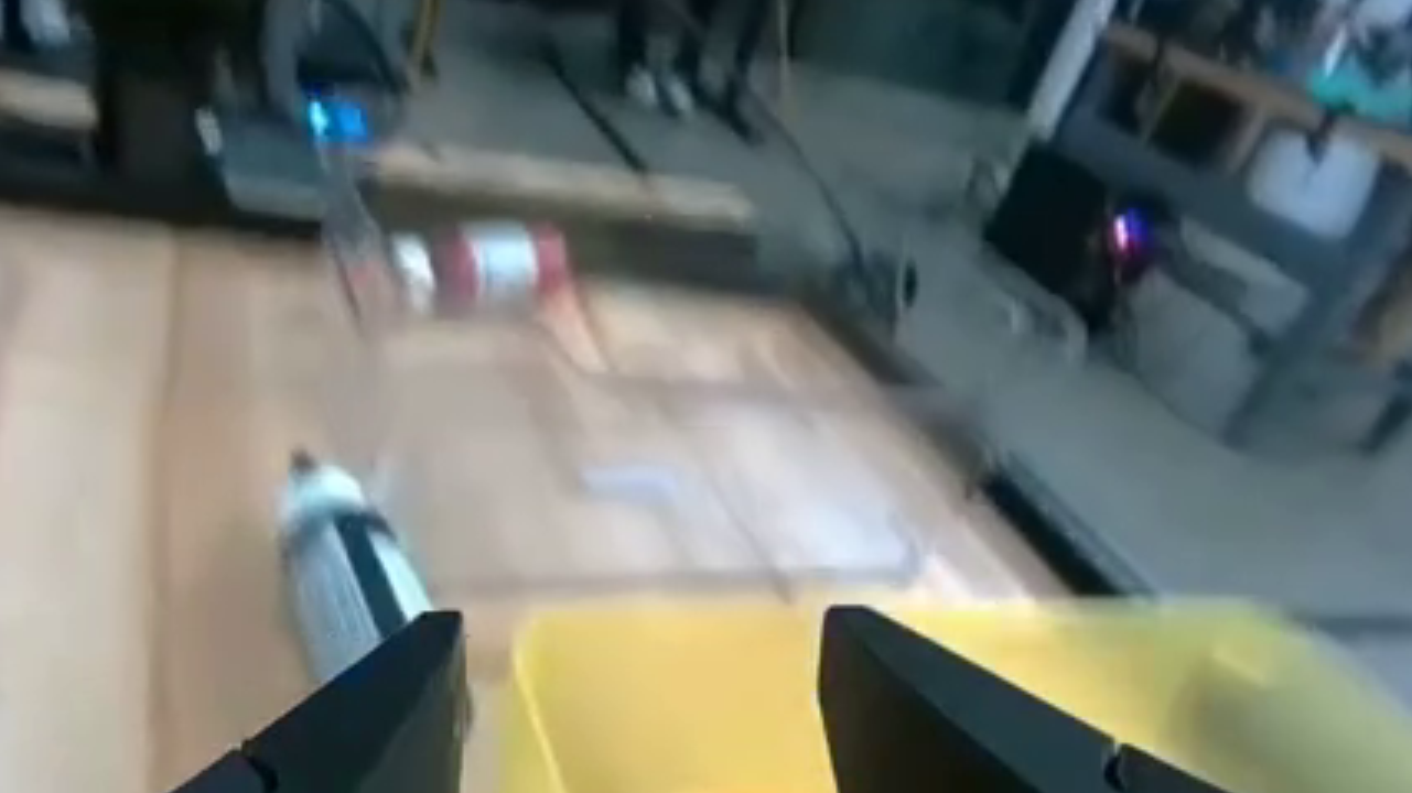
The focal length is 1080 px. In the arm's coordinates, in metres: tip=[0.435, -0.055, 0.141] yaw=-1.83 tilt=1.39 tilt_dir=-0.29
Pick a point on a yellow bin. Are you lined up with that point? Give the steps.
Yellow bin: pixel (1135, 679)
Going straight down, the gripper lands: below the image
Error right in the image ~ 0.192 m
Error up in the image ~ 0.173 m
Image right, in the arm's axes = (cos(yaw), sin(yaw)) = (cos(-1.83), sin(-1.83)) = (-0.256, -0.967)
Image up, in the arm's axes = (-sin(yaw), cos(yaw)) = (0.967, -0.256)
Move = error right * image right + error up * image up = 0.192 * (-0.256, -0.967) + 0.173 * (0.967, -0.256) = (0.118, -0.230) m
New position = tip + move = (0.435, -0.055) + (0.118, -0.230) = (0.553, -0.285) m
Length of the move = sqrt(0.118**2 + (-0.230)**2) = 0.259 m
Lined up (within 0.02 m)? 0.259 >= 0.02, so no
